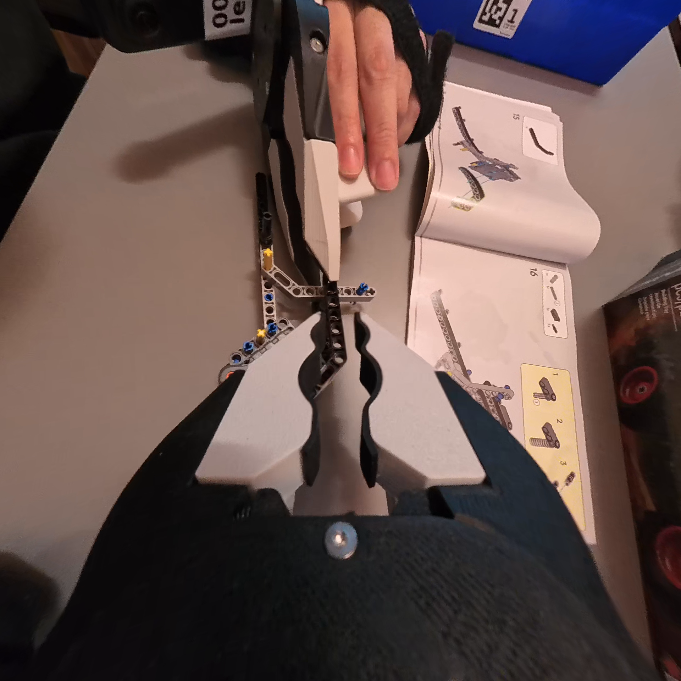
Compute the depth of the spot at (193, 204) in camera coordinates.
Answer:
I'd say 8.3 inches.
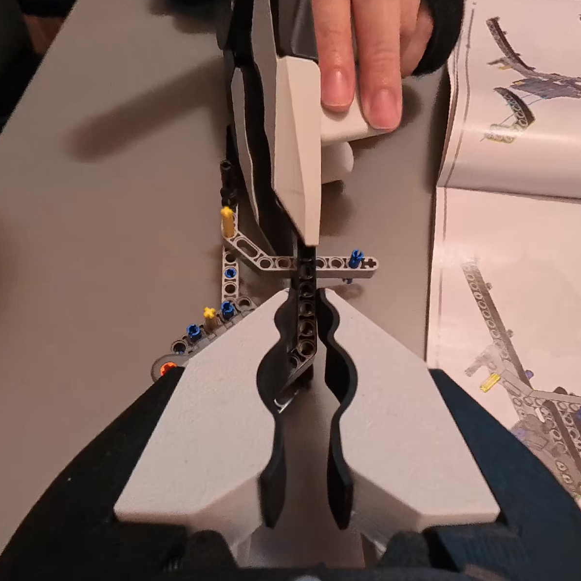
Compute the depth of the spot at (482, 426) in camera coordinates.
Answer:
I'd say 3.0 inches.
